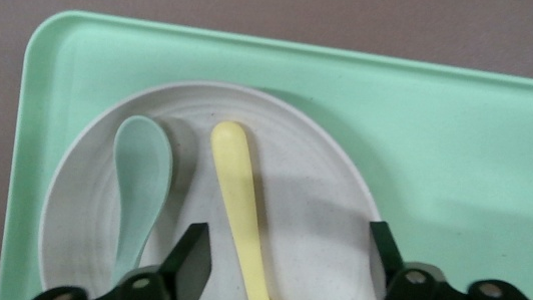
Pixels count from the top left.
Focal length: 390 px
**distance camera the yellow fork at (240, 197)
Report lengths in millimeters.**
Roughly 220 mm from the viewpoint.

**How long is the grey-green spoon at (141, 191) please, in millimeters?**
About 78 mm, I think.

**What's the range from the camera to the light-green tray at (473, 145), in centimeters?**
Close to 21.1 cm.

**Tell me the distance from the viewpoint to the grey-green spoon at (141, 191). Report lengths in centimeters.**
Its depth is about 22.1 cm.

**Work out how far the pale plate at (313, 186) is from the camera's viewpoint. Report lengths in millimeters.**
Roughly 221 mm.

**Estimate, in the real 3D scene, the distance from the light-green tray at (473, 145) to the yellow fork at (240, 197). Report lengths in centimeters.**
roughly 13.2 cm

